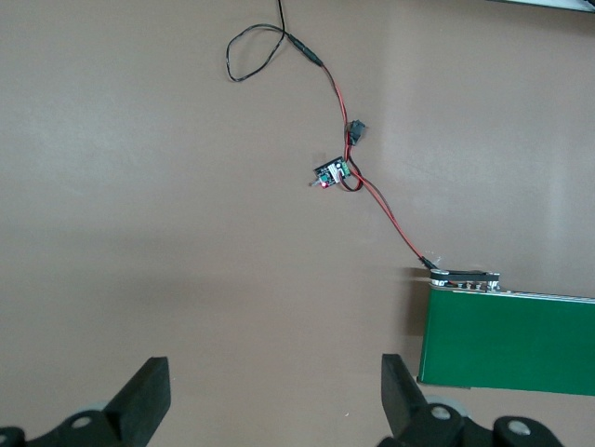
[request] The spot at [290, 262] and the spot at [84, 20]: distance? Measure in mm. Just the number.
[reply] 493
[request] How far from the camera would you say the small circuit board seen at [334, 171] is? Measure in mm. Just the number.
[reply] 576
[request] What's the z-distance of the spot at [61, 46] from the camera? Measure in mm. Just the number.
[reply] 552
